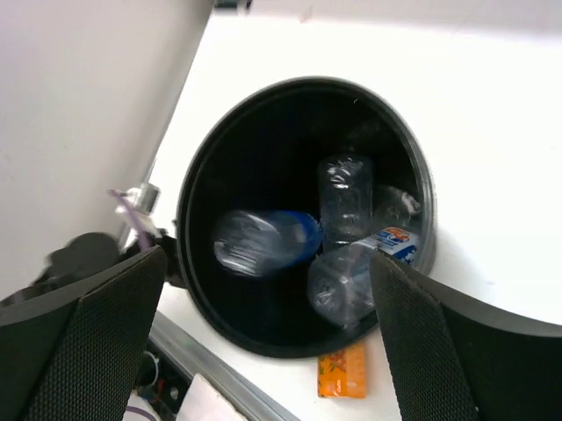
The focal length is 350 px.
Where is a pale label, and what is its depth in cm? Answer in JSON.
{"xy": [389, 242], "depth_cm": 37.5}
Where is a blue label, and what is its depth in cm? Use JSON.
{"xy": [313, 235], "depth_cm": 44.6}
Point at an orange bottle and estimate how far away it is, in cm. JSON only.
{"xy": [342, 381], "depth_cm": 43.0}
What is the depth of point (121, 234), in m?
0.885
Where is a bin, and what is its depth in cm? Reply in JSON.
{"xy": [264, 149], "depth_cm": 37.6}
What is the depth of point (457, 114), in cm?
48.2
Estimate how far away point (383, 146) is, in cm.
34.9
